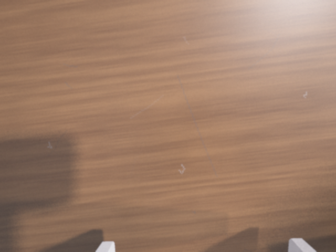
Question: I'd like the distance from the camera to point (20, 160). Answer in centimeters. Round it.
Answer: 14 cm

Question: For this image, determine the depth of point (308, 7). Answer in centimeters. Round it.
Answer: 11 cm

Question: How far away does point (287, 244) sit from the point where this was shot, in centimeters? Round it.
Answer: 14 cm

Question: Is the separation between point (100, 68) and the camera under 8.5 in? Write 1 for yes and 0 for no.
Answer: 1

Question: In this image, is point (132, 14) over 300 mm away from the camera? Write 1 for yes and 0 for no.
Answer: 0

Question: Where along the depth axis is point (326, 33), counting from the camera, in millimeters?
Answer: 114 mm

